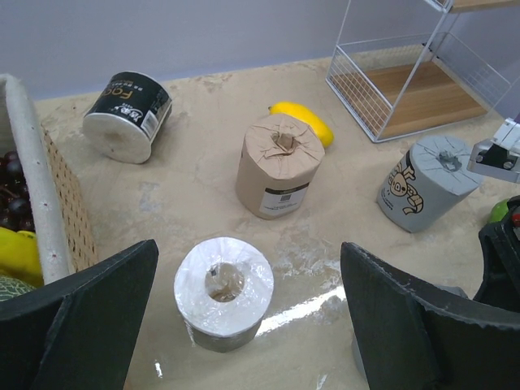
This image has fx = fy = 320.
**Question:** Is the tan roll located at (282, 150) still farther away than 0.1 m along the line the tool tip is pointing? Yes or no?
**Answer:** yes

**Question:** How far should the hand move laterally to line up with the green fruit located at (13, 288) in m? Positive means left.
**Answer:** 0.165

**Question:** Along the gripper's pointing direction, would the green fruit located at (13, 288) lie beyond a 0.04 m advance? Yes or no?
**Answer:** no

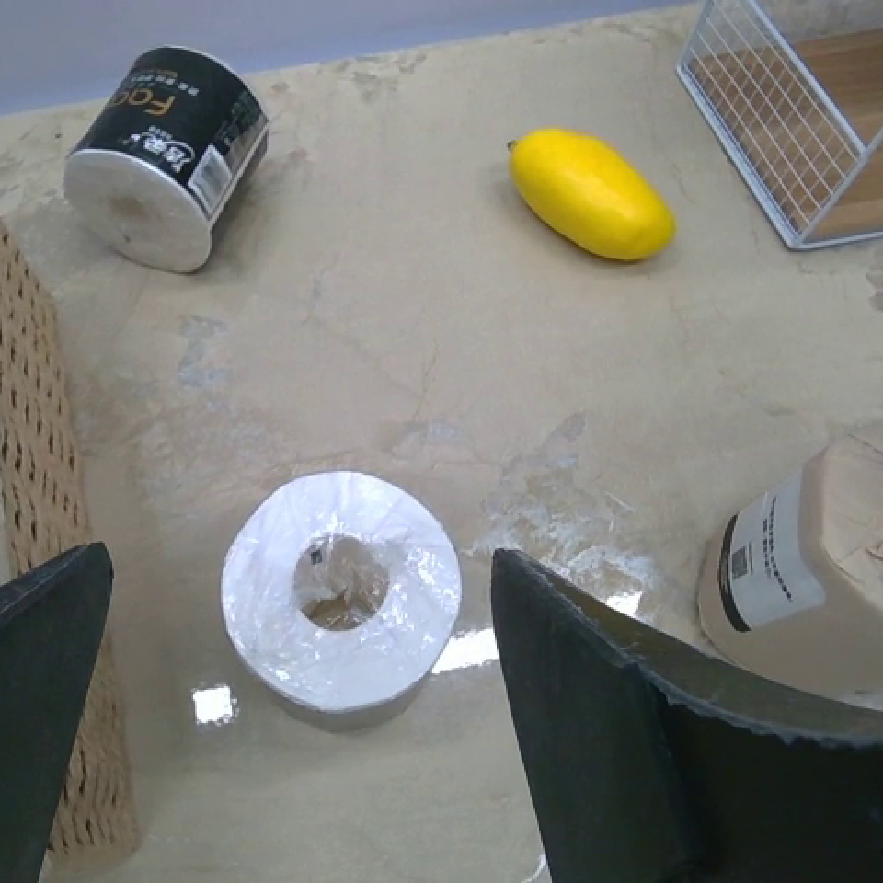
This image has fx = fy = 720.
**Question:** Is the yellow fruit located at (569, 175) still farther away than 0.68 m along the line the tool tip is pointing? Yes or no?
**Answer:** no

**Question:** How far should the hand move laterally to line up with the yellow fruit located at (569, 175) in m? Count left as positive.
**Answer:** -0.160

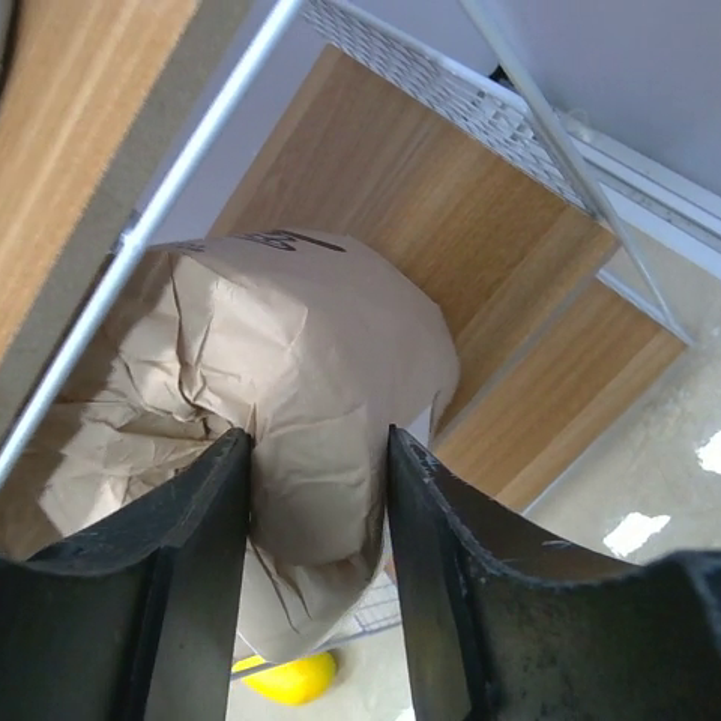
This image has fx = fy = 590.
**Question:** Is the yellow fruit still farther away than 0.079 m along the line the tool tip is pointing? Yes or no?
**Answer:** no

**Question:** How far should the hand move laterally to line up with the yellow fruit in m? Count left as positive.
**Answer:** 0.021

